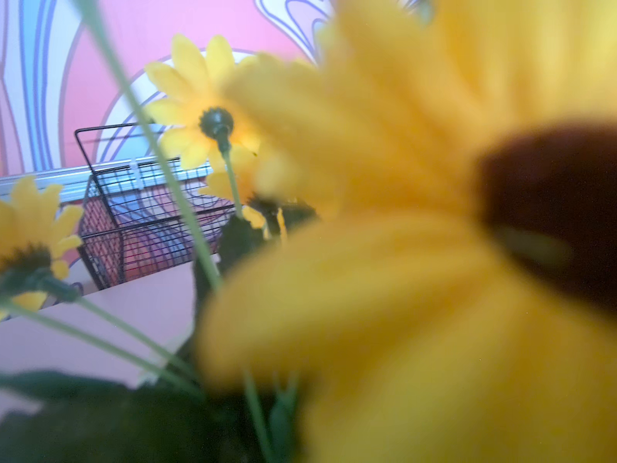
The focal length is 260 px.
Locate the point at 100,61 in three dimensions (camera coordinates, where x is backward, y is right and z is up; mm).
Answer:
(-315, -254, 194)

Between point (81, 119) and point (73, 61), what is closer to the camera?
point (73, 61)

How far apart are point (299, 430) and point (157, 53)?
0.429 metres

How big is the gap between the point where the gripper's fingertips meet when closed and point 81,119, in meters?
0.411

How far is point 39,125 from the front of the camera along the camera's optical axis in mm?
314

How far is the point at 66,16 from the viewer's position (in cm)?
28.7

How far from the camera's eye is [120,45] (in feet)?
1.050

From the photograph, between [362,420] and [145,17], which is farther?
[145,17]

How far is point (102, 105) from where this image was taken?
1.089 ft

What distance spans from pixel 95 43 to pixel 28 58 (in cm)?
6.8

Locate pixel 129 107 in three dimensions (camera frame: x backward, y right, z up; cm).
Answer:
(-34.3, -23.7, 15.5)

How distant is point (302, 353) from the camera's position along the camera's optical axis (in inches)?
2.47

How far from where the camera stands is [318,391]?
0.063m

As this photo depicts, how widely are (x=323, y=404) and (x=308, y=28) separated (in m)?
0.488

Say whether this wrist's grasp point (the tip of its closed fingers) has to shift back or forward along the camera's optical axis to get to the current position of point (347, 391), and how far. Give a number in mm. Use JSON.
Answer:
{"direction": "back", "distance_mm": 38}

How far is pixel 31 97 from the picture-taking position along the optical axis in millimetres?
301

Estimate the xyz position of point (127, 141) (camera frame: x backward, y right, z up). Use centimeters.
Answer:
(-35.6, -24.8, 11.7)

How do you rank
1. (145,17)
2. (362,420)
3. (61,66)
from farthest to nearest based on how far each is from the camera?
(145,17), (61,66), (362,420)

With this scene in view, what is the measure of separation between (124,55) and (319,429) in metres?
0.435

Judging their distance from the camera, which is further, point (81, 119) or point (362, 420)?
point (81, 119)

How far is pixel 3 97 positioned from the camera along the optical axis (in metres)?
0.295

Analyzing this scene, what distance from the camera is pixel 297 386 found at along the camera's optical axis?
65 mm

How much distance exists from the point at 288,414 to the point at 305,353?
0.016 m

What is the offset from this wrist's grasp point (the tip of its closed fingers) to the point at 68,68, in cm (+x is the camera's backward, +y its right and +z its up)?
(-20.8, -28.3, 22.9)

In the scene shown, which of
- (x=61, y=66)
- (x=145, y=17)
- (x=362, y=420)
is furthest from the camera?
(x=145, y=17)

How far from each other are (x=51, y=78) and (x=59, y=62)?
2.0cm
